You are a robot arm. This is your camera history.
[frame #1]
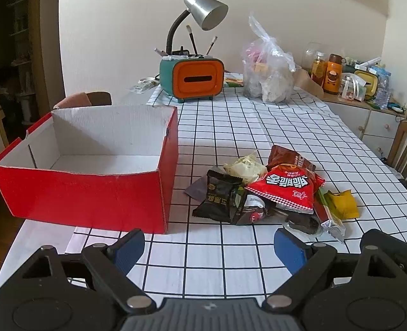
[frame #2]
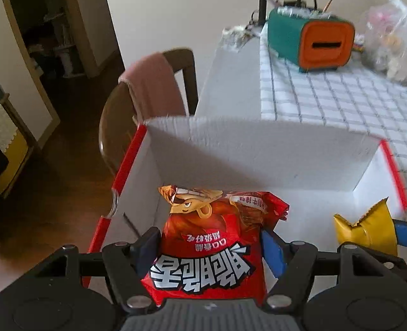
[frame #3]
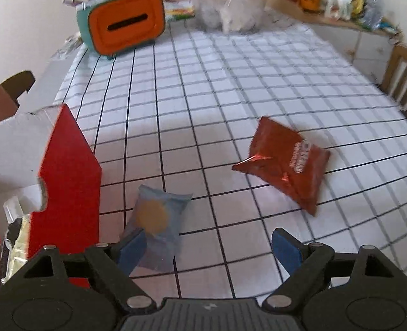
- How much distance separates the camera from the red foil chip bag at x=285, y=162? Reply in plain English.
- Depth: 0.24 m.
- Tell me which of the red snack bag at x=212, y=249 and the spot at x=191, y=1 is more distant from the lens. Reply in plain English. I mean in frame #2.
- The spot at x=191, y=1 lies farther out.
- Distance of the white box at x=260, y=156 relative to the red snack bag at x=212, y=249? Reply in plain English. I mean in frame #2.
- Straight line: 0.17 m.
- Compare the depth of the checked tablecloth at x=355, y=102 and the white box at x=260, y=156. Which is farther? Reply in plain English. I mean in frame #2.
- That would be the checked tablecloth.
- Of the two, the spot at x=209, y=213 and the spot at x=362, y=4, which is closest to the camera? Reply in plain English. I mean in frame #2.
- That would be the spot at x=209, y=213.
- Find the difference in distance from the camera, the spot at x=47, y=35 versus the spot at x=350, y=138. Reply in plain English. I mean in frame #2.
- I'd say 1.97 m.
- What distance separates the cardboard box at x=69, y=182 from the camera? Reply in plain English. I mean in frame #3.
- 0.19 m, roughly.
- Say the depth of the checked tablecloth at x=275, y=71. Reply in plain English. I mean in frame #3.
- I'd estimate 0.43 m.
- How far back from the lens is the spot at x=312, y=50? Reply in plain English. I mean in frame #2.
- 0.47 m from the camera.
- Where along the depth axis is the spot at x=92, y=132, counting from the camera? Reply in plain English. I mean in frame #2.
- 1.69 m from the camera.
